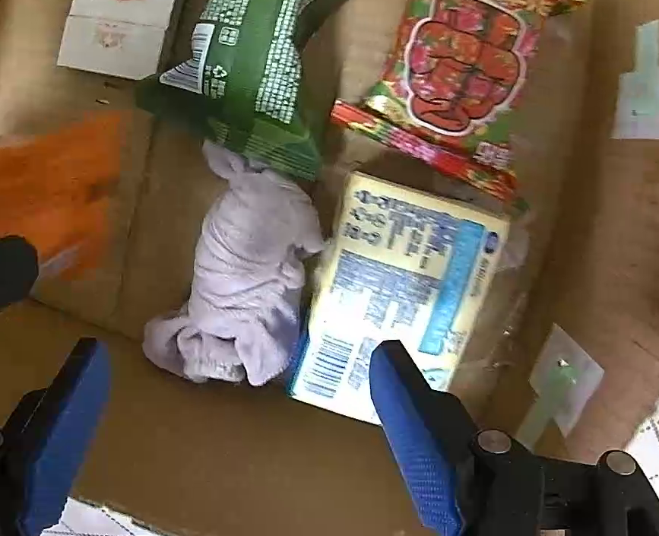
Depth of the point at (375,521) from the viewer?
16.3 centimeters
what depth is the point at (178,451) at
17.0 centimeters
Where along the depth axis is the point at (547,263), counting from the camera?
21.3 centimeters
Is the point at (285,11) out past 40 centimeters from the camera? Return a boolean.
false
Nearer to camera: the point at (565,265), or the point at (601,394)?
the point at (601,394)
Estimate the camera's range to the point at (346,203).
17.3 centimeters
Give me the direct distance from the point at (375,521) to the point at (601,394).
9.6 centimeters
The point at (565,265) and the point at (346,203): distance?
10.9 centimeters
